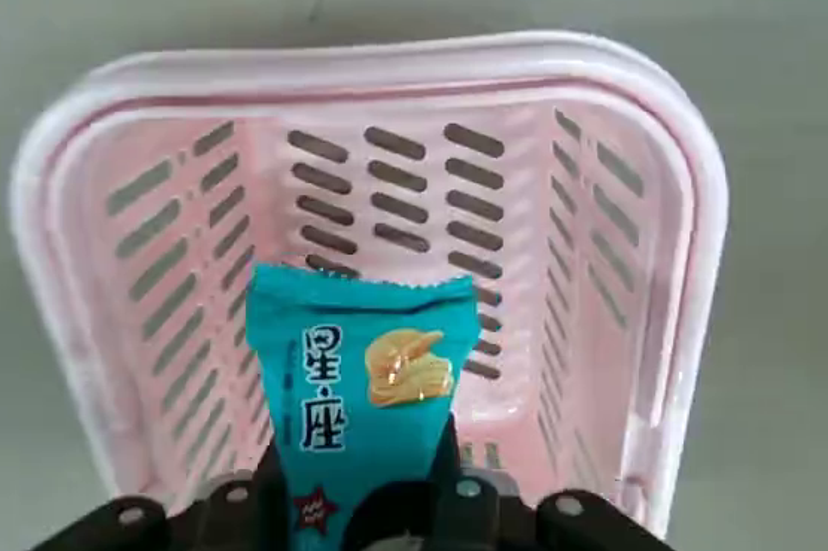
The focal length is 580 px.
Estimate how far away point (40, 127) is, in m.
0.151
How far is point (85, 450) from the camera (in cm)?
40.9
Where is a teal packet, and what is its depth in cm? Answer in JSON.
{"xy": [362, 358], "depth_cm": 13.1}
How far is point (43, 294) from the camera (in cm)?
17.4
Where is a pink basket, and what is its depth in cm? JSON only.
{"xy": [544, 164], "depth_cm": 29.0}
